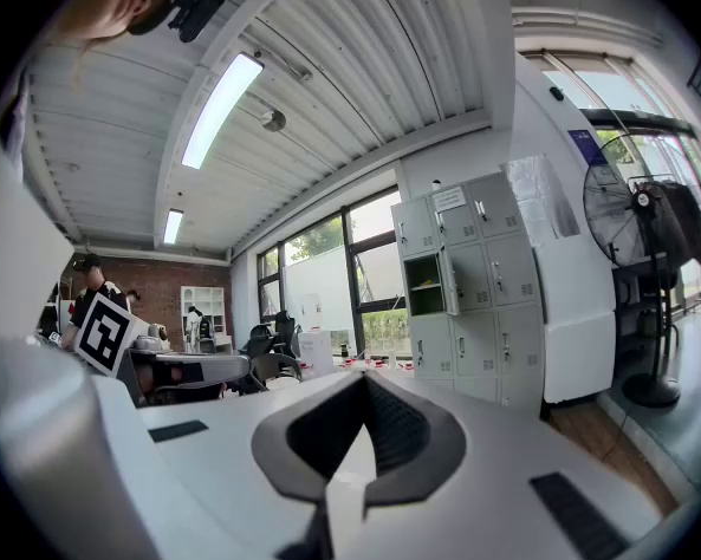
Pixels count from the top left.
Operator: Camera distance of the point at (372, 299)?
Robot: 231.5 centimeters
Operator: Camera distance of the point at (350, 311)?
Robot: 248.9 centimeters
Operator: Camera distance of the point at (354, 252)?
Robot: 244.8 centimeters
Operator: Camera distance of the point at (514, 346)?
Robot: 80.4 centimeters
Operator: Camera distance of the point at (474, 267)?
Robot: 99.9 centimeters
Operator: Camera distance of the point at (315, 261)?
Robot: 296.3 centimeters
